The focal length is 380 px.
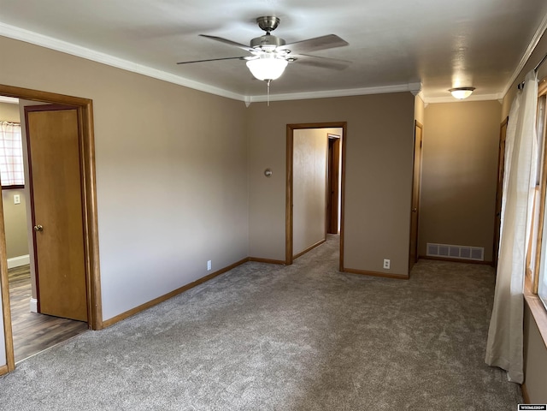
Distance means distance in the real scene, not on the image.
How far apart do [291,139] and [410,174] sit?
174cm

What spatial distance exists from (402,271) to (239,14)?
384 cm

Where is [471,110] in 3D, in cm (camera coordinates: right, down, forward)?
(296, -143, 571)

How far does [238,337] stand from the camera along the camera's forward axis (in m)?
3.34

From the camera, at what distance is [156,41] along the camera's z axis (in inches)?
118

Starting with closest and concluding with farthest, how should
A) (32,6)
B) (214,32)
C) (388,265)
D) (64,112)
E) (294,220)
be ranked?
(32,6)
(214,32)
(64,112)
(388,265)
(294,220)

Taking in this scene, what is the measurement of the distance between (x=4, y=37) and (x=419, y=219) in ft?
18.4

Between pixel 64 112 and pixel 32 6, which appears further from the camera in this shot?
pixel 64 112

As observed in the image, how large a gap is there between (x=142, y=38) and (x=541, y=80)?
2.87 m

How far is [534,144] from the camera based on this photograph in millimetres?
2479

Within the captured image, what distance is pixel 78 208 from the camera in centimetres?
357

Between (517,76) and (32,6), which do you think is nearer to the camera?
(32,6)

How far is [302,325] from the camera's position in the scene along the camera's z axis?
3598 mm

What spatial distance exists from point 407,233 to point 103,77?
3.90 m

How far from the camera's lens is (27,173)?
12.4 feet

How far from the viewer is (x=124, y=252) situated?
371 cm

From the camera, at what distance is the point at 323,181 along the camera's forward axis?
745 cm

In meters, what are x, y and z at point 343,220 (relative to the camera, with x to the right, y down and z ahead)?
(0.97, 0.21, 5.28)

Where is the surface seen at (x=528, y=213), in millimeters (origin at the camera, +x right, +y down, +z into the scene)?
(1734, 55, 2590)

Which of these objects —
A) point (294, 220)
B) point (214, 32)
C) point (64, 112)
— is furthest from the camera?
point (294, 220)

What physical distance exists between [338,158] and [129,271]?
557cm

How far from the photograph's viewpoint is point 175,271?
442cm
